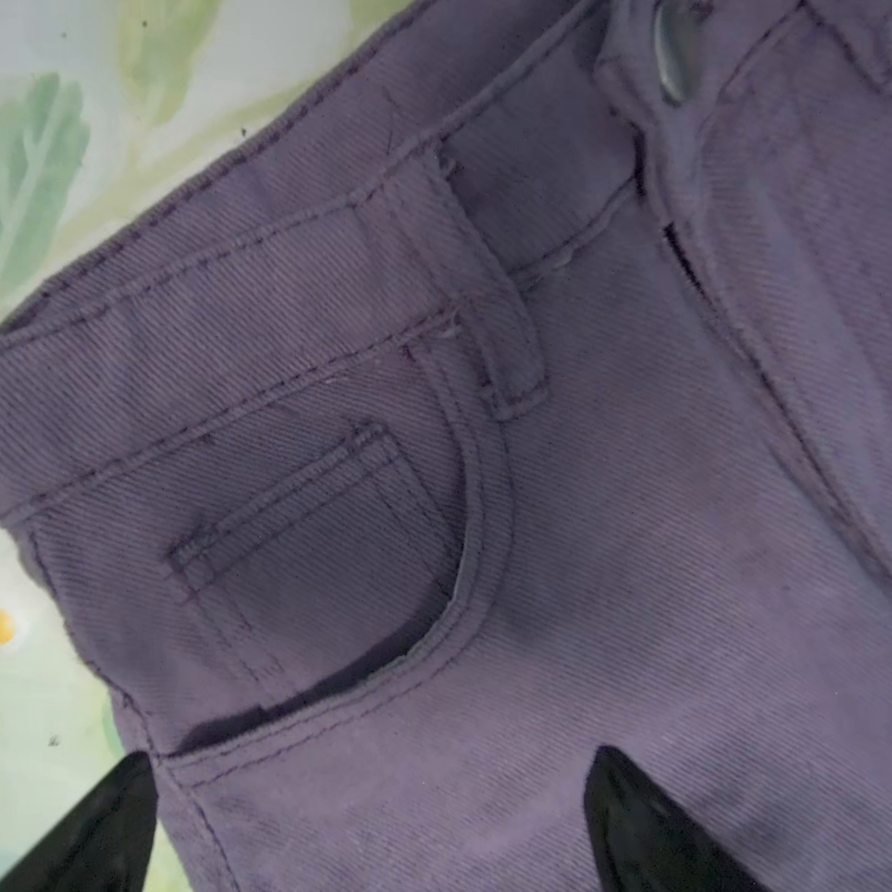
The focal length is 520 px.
Prompt: To place a caption next to the metal button at 677,18 outside the gap between the metal button at 677,18 and the gripper, should it sit to the left or right of the metal button at 677,18?
[1] left
[2] right
Response: 2

Prompt: Suppose a robot must pull the metal button at 677,18, not push it, so it lines up with the image centre. Which side of the metal button at 677,18 should the gripper hold, right or left?
[1] left
[2] right
Response: 1

Prompt: Should a rope on the trousers at 580,409 be pulled rightwards to centre it in the frame?
[1] no
[2] yes
Response: 1

